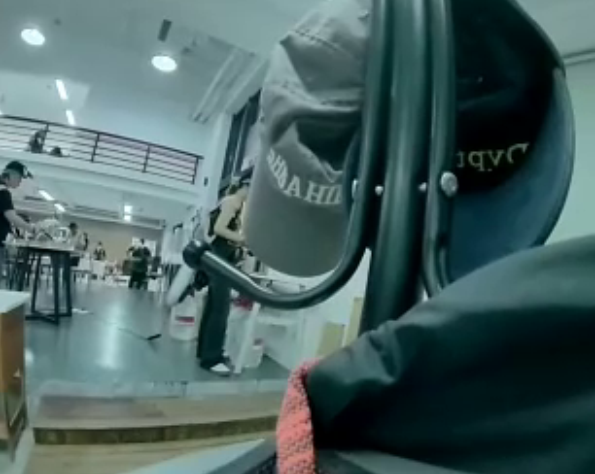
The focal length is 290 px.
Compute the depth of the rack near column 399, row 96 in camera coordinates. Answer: 6.3 in
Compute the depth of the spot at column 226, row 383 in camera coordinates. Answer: 70.2 in
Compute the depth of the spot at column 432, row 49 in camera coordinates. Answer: 6.0 in
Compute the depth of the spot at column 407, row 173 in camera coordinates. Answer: 5.9 in
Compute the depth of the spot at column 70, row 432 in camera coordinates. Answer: 38.9 in
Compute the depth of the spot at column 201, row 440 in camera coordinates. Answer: 51.9 in
